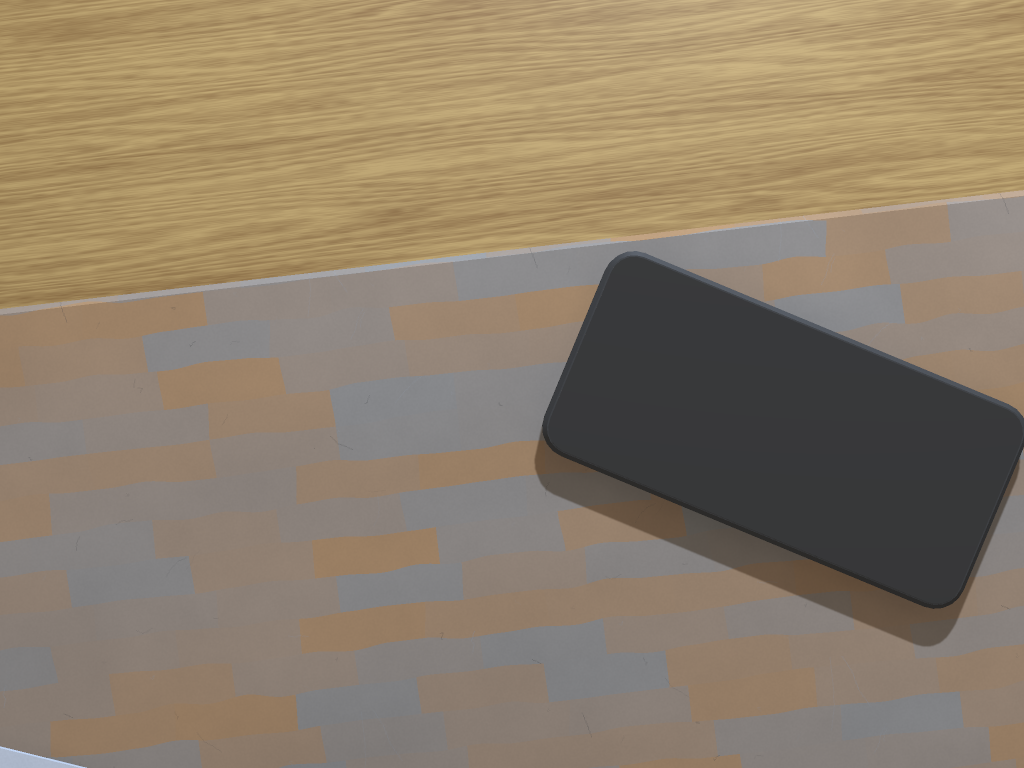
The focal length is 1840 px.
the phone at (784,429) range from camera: 0.620 m
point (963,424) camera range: 0.620 m
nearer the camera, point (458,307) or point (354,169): point (458,307)
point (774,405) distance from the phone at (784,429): 0.009 m
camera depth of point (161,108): 1.437 m
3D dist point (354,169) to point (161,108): 0.158 m
